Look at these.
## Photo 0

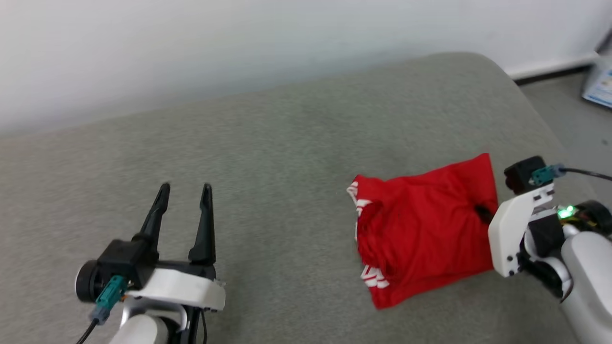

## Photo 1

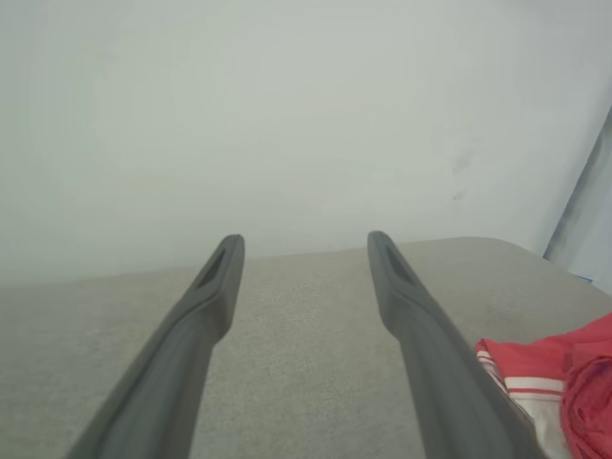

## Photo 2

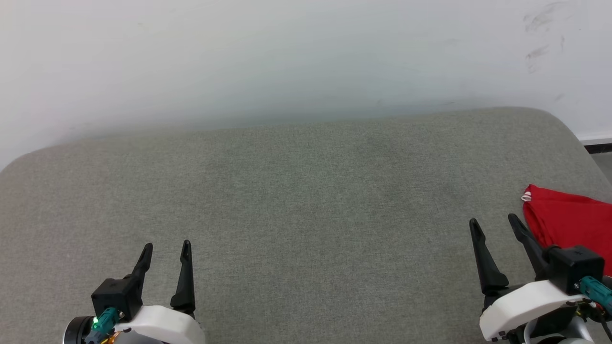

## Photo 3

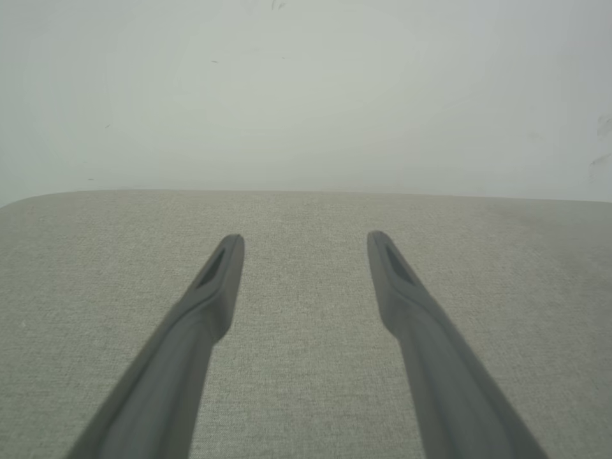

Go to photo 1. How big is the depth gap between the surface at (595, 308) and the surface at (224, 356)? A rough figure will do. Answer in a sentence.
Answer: Relative to the camera, the surface at (595, 308) is deeper than the surface at (224, 356) by 0.13 meters.
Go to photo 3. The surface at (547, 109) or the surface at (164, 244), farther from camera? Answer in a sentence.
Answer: Checking the surface at (547, 109) against the surface at (164, 244), the farther from the camera turns out to be the surface at (547, 109).
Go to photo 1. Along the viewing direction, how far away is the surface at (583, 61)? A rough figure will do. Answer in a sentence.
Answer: The surface at (583, 61) has a depth from the camera of 0.73 meters.
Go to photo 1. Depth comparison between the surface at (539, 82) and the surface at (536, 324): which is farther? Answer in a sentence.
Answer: Looking at the surface at (539, 82) and the surface at (536, 324), the one further back is the surface at (539, 82).
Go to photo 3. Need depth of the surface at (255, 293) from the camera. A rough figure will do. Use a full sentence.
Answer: The distance between the camera and the surface at (255, 293) comes out to 0.29 meters.
